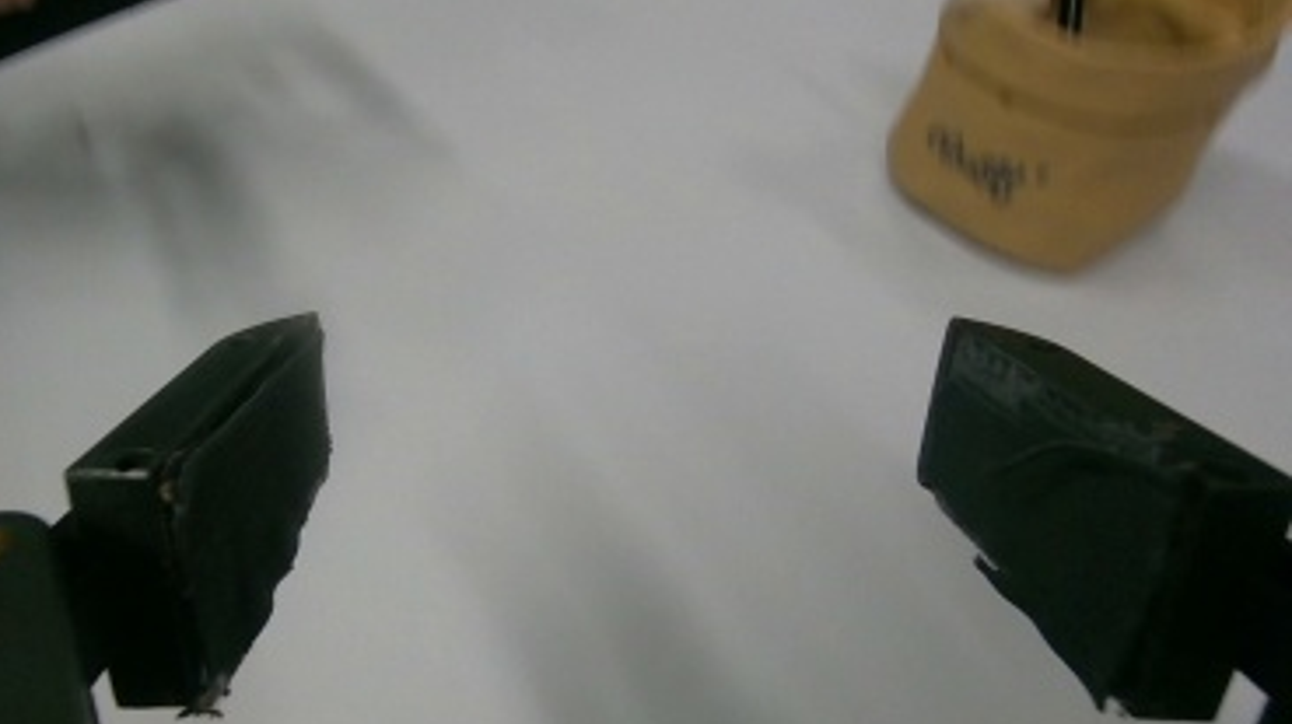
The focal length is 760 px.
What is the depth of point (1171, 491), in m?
0.061
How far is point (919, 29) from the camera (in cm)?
33.6
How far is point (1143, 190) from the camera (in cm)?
20.9
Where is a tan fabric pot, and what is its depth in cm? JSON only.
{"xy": [1059, 124], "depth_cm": 20.1}
